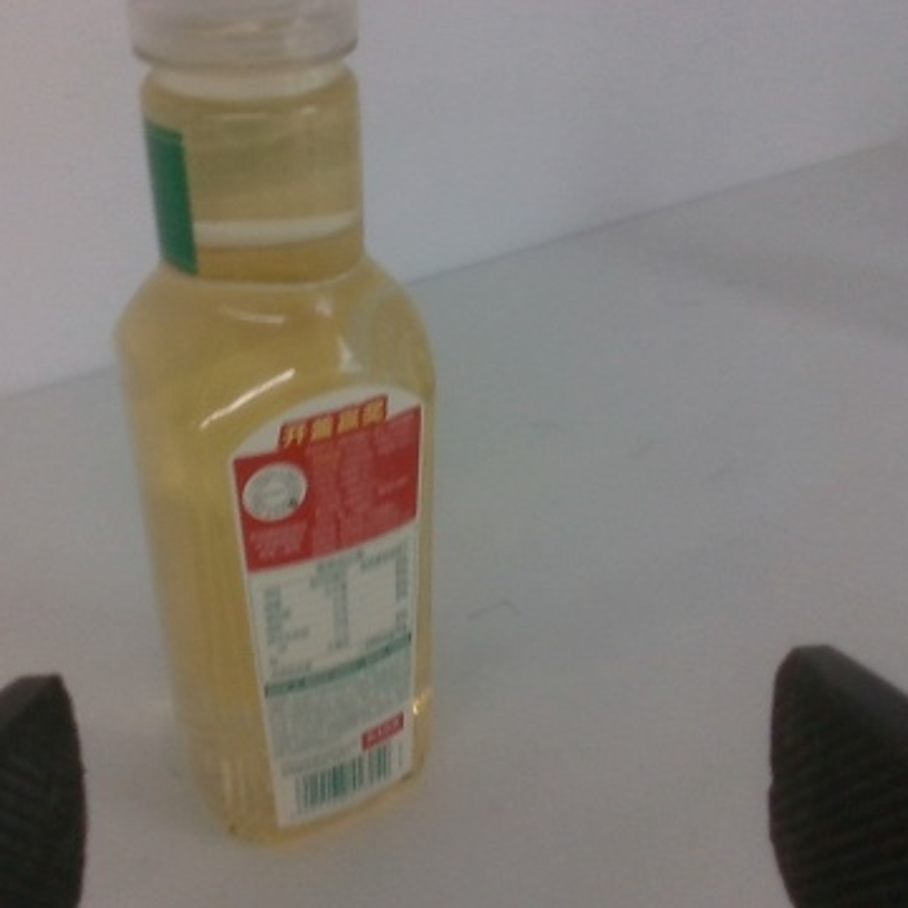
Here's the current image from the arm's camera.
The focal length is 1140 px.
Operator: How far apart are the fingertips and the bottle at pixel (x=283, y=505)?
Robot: 118 millimetres
